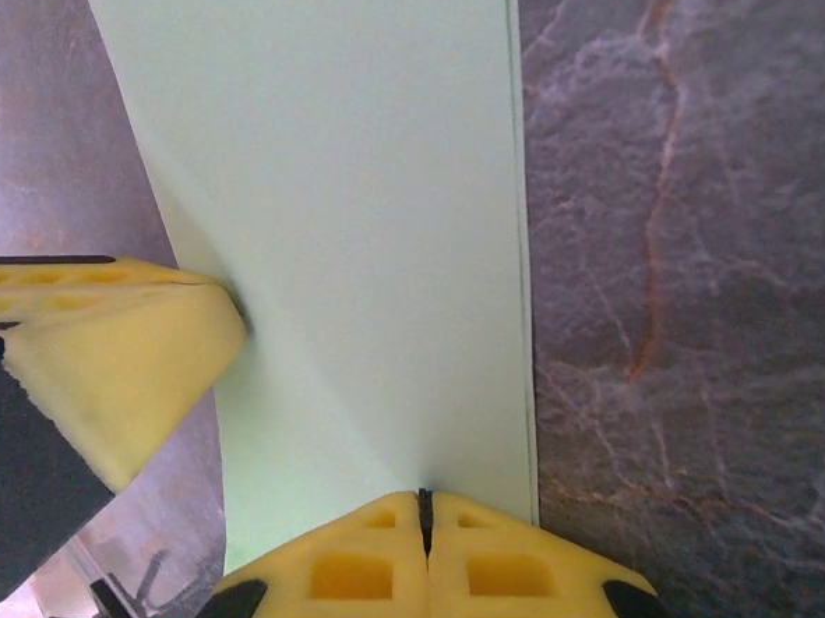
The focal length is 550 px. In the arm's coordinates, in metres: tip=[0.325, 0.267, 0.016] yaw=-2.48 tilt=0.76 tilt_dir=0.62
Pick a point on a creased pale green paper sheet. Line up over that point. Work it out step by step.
Creased pale green paper sheet: pixel (327, 130)
Spot straight below the gripper: (438, 518)
Offset right in the picture: about -0.020 m
Offset up in the picture: about 0.062 m
Picture right, in the arm's axes = (cos(yaw), sin(yaw)) = (cos(-2.48), sin(-2.48)) = (-0.789, -0.614)
Picture up, in the arm's axes = (-sin(yaw), cos(yaw)) = (0.614, -0.789)
Move = offset right * picture right + offset up * picture up = -0.020 * (-0.789, -0.614) + 0.062 * (0.614, -0.789) = (0.054, -0.037) m
Target = tip + move = (0.325, 0.267) + (0.054, -0.037) = (0.379, 0.230) m
Length of the move = sqrt(0.054^2 + (-0.037)^2) = 0.065 m
Already lined up (within 0.02 m)? 0.065 >= 0.02, so no
